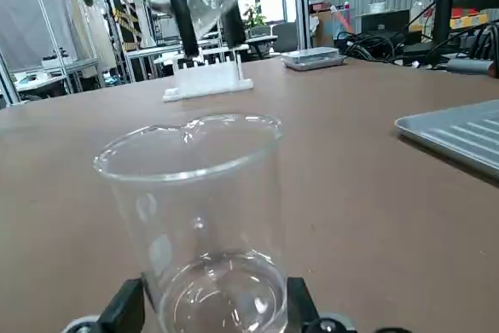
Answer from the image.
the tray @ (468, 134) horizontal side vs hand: Right
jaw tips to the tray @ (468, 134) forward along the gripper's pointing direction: 193mm
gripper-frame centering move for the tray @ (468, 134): Right: 249mm, up: 70mm
